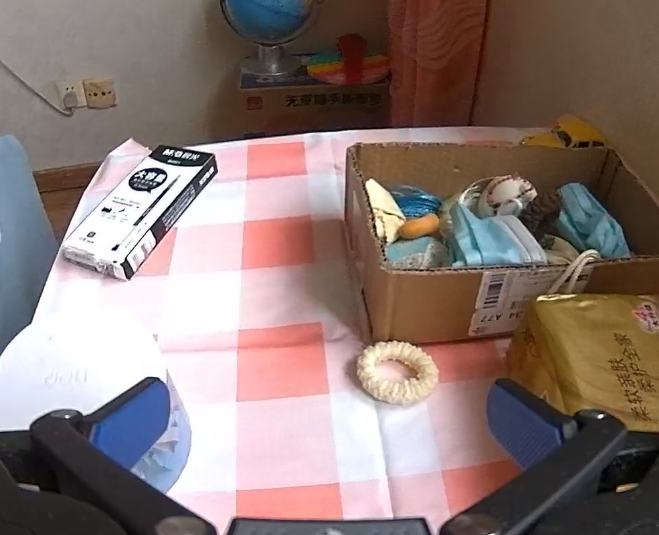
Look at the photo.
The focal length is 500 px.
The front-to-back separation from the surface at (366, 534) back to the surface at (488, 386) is 0.233 m.
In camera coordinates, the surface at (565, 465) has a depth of 0.074 m.
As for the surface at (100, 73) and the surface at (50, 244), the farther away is the surface at (100, 73).
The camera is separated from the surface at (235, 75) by 1.231 m.
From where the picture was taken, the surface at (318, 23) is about 1.163 m away.
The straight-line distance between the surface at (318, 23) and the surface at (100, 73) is 0.596 m.
